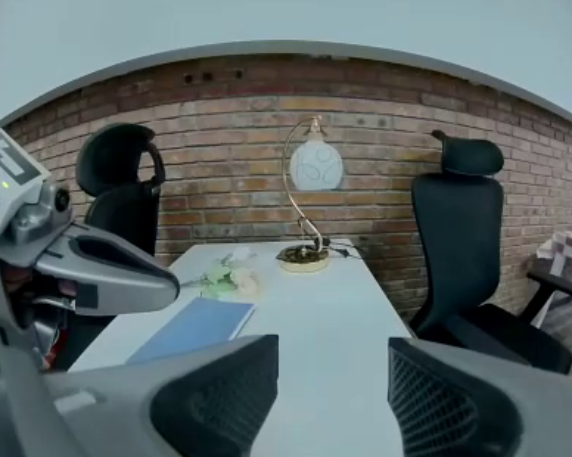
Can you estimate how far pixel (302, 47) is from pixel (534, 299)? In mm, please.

about 1273 millimetres

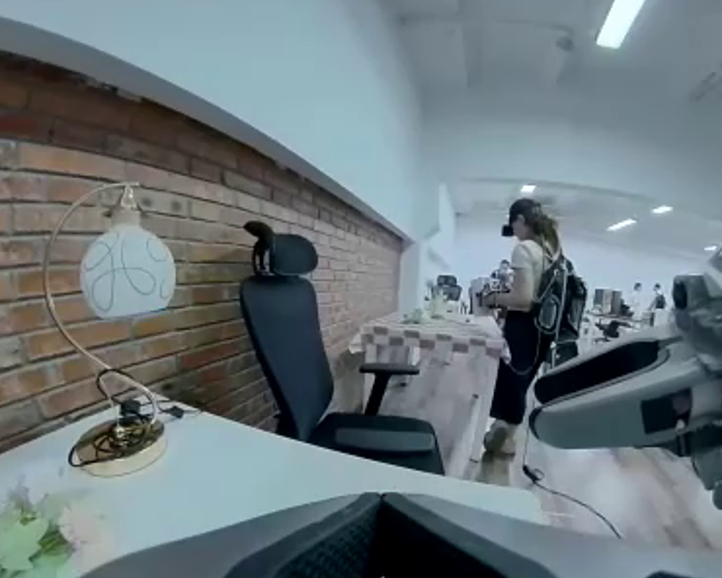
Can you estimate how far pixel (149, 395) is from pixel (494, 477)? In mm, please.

about 1659 millimetres

